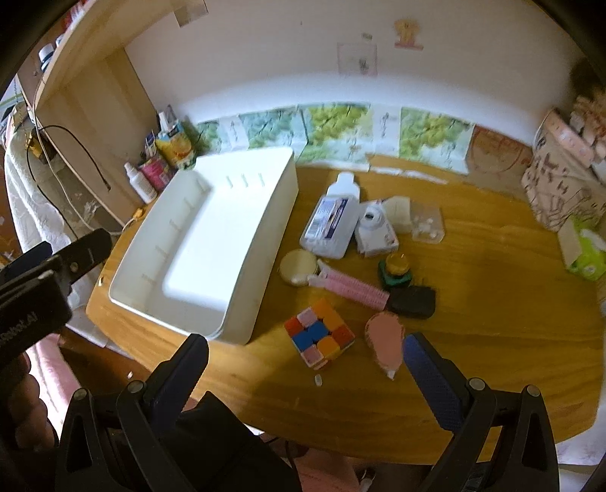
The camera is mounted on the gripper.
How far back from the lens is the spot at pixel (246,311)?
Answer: 26.5 cm
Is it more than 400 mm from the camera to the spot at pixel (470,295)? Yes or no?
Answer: no
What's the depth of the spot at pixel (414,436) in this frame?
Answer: 19.7 cm
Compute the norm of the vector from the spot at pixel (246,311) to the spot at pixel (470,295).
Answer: 30.1 cm
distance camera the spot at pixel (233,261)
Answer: 36.6 cm
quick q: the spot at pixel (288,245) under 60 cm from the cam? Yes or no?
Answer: yes
